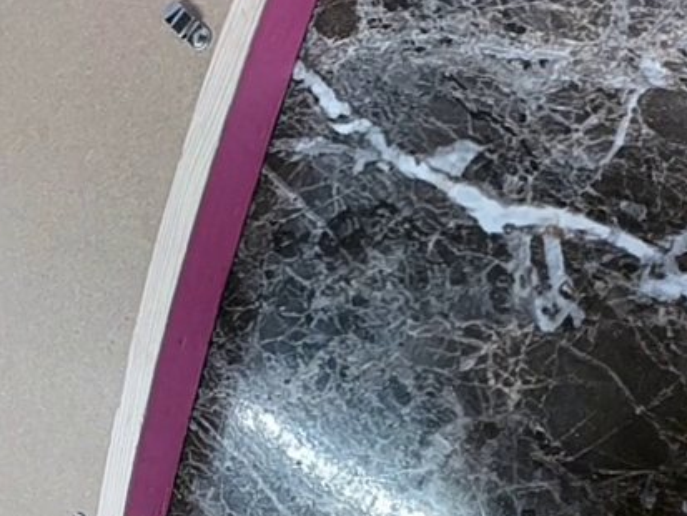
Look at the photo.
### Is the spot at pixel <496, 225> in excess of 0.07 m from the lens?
yes

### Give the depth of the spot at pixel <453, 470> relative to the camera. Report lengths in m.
0.125

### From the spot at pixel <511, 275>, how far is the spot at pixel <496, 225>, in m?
0.012

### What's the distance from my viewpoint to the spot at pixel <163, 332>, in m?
0.156

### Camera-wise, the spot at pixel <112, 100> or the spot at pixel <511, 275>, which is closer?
spot at pixel <511, 275>

